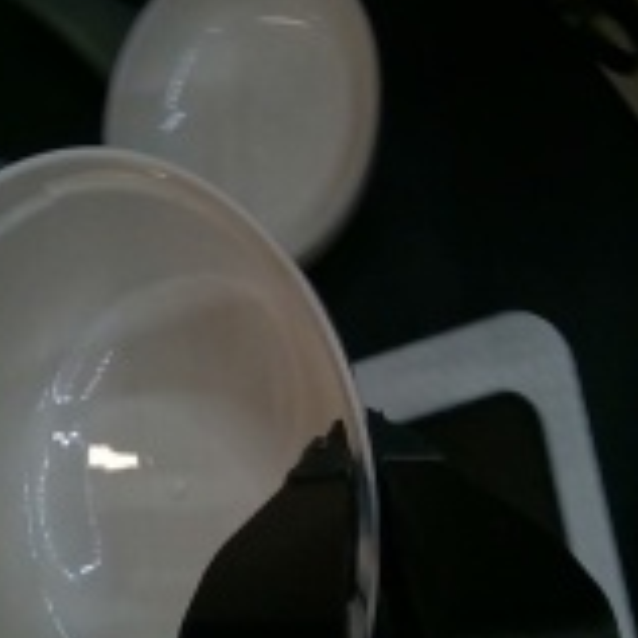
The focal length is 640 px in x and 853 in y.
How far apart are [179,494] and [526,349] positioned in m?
0.155

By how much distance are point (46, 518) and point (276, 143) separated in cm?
16.7

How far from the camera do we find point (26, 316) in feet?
0.506

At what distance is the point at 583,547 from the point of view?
235 mm

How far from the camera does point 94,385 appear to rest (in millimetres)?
158

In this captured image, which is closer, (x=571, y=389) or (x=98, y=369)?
(x=98, y=369)

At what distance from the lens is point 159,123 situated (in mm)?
287

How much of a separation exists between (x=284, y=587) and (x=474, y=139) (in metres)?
0.228

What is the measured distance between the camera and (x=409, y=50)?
0.292 m

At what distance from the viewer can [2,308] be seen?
152 mm

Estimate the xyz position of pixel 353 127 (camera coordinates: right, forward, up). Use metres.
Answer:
(0.015, 0.277, 0.061)

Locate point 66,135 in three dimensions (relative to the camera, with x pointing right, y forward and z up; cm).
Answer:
(-12.5, 31.8, 6.8)

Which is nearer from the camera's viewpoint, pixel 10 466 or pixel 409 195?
pixel 10 466

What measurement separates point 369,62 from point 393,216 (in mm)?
51

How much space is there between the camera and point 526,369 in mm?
251

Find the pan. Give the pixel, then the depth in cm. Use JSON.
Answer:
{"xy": [256, 78], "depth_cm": 29.2}

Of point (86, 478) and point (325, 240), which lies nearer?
point (86, 478)

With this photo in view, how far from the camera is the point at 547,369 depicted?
0.250 meters
